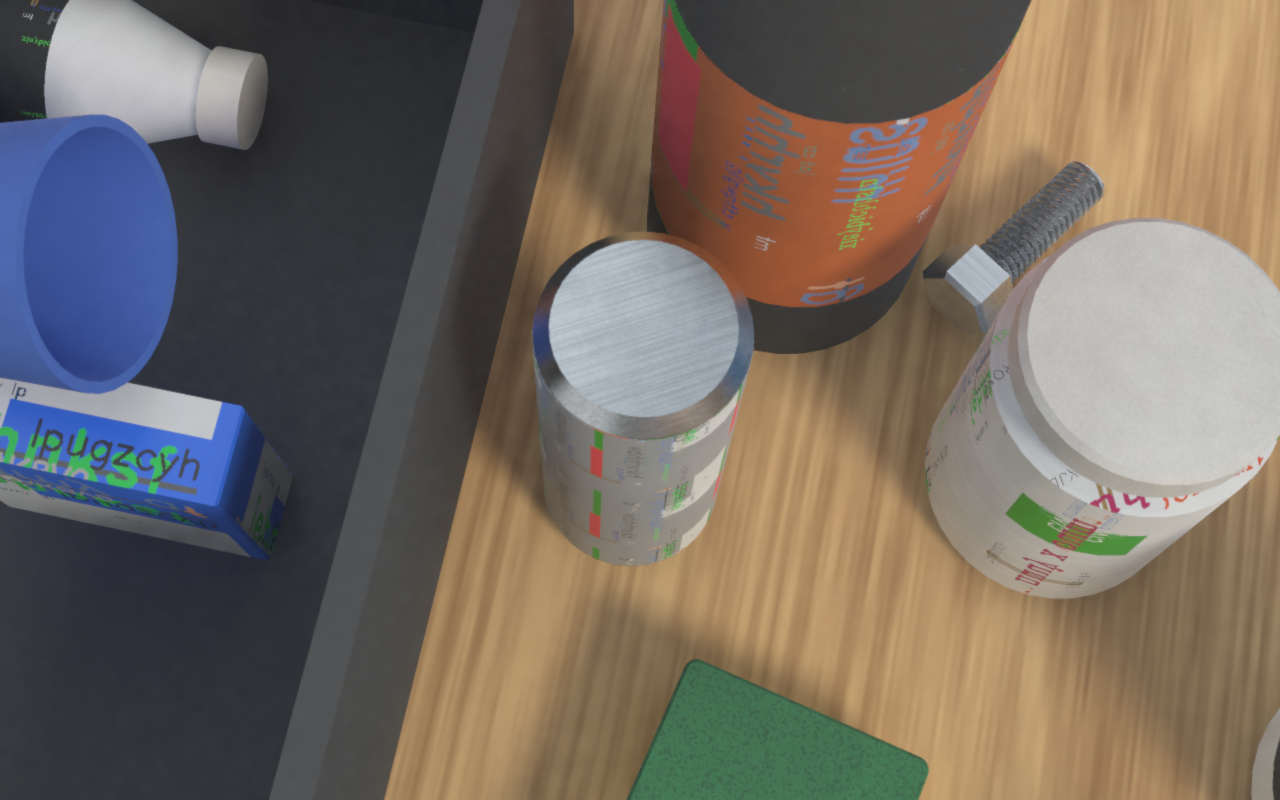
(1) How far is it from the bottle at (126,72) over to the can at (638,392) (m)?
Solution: Close to 0.220 meters.
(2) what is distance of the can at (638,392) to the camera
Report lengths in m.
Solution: That's 0.421 meters.
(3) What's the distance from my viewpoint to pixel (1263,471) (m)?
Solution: The camera is 0.561 meters from pixel (1263,471).
